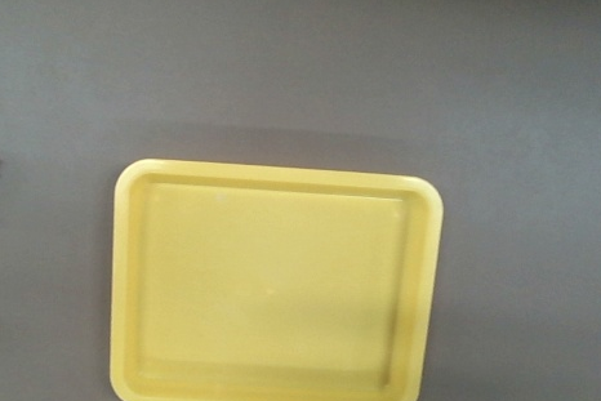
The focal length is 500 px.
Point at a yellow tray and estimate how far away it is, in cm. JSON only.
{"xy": [274, 288], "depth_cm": 54.3}
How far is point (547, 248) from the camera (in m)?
0.54
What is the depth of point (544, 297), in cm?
54.4
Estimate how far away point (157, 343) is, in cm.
55.2
